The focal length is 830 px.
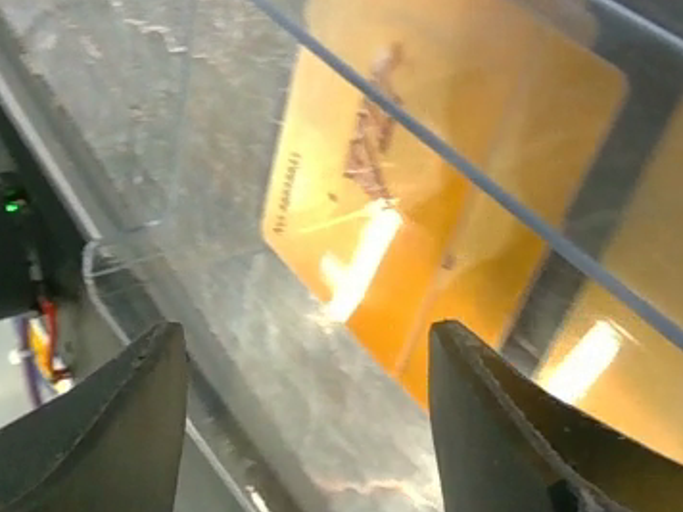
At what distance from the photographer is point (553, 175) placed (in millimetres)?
143

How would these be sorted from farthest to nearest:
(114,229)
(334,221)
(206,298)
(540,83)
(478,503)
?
(114,229) → (206,298) → (334,221) → (540,83) → (478,503)

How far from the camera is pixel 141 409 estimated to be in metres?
0.105

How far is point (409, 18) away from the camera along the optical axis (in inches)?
6.26

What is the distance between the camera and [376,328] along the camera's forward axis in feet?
0.614

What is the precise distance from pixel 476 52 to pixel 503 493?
8.6cm

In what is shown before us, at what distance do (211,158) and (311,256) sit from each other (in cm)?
7.3

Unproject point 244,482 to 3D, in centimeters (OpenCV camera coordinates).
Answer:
(-3.5, 8.2, 29.9)

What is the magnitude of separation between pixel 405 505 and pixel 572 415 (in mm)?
136

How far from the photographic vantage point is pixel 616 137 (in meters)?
0.143

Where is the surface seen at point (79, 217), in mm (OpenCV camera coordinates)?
(-110, -16, 344)

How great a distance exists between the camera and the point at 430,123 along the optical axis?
15.8 centimetres

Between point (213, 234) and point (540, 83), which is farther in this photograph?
point (213, 234)

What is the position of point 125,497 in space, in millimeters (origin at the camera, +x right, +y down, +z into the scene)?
(-26, 29, 97)

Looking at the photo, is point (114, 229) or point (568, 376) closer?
point (568, 376)

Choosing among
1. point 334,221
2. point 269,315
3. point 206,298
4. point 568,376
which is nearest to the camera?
point 568,376

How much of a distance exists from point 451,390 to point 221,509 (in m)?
0.219

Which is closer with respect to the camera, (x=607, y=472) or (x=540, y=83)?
(x=607, y=472)

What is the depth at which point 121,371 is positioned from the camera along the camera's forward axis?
0.375 ft

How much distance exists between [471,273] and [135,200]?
18.2 centimetres

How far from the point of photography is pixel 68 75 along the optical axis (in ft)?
1.064

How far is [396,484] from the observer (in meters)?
0.228

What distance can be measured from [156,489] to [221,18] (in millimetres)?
151
